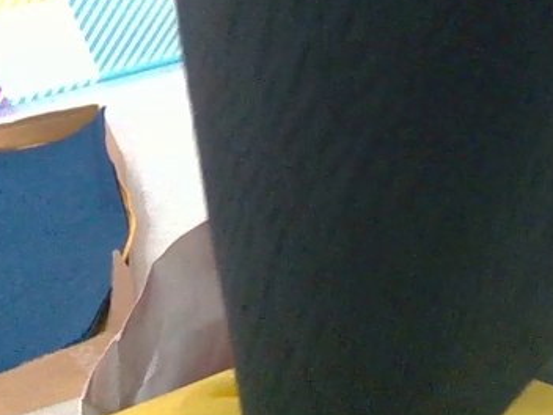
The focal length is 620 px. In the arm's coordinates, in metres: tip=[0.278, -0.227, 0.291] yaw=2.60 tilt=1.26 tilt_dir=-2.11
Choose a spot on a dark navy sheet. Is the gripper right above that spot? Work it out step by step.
Dark navy sheet: at (492, 90)
Spot straight below the gripper: (362, 389)
Offset right in the picture ≈ 0.010 m
Offset up in the picture ≈ -0.008 m (as if seen from straight overhead; perspective puts the point's pixel above the landing spot)
Picture right, in the arm's axes = (cos(yaw), sin(yaw)) = (cos(2.60), sin(2.60)) = (-0.857, 0.516)
Picture up, in the arm's axes = (-sin(yaw), cos(yaw)) = (-0.516, -0.857)
Move = offset right * picture right + offset up * picture up = 0.010 * (-0.857, 0.516) + (-0.008) * (-0.516, -0.857) = (-0.004, 0.012) m
New position = tip + move = (0.278, -0.227) + (-0.004, 0.012) = (0.274, -0.215) m
Length of the move = sqrt((-0.004)^2 + 0.012^2) = 0.013 m
Lined up (within 0.02 m)? 0.013 < 0.02, so yes
